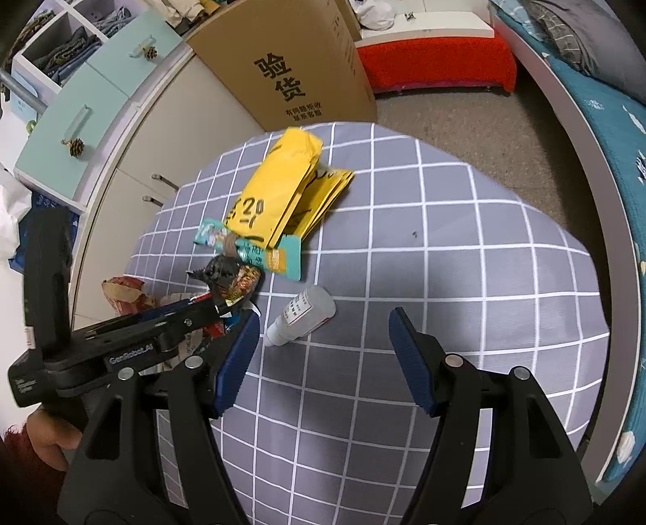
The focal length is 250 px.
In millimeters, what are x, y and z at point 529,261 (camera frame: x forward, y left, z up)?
(120, -132, -8)

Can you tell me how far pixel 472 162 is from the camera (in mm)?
853

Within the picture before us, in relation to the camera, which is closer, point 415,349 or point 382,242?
point 415,349

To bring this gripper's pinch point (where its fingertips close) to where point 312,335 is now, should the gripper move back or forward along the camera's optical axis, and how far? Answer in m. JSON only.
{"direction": "forward", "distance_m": 0.036}

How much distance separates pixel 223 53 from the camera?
589mm

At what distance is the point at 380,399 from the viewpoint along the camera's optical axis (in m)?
0.133

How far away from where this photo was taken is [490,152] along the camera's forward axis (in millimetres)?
832

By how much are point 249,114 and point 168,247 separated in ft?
2.856

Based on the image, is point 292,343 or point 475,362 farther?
point 292,343

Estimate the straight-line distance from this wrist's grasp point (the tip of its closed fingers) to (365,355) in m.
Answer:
0.043

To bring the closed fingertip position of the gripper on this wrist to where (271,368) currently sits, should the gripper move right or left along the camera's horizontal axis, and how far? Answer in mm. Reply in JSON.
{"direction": "left", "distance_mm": 41}

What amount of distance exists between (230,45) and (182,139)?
35.2 cm

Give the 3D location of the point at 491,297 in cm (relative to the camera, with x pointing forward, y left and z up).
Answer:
(12.6, -10.2, -3.0)

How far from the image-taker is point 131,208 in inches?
19.68

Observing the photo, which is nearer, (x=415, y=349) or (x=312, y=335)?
(x=415, y=349)

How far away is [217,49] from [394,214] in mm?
857

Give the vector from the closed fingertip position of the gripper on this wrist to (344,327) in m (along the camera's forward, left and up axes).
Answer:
(0.029, -0.012, -0.015)

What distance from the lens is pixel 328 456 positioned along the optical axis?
129mm

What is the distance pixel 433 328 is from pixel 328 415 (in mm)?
90

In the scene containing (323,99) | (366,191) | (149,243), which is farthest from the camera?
(323,99)

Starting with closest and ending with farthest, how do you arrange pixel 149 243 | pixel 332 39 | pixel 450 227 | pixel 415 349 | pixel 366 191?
pixel 415 349
pixel 450 227
pixel 366 191
pixel 149 243
pixel 332 39

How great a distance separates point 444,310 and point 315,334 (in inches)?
3.43

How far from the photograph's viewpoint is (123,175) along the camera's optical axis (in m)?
0.465

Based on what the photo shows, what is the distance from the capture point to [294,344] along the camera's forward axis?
0.167 meters

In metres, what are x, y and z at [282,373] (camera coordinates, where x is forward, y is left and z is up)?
(0.163, 0.031, -0.090)

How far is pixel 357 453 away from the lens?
0.403 feet

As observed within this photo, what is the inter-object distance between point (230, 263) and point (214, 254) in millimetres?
46
